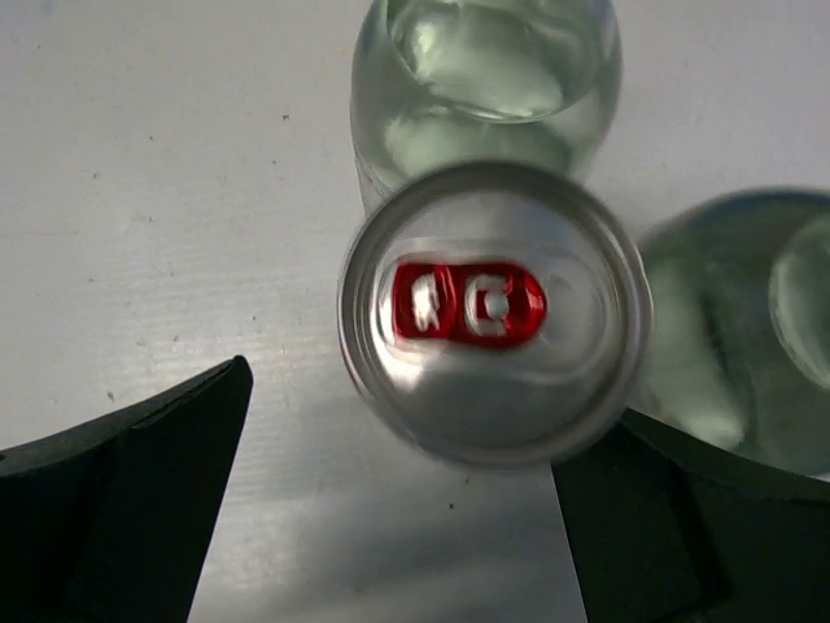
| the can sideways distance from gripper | right: 0.019 meters |
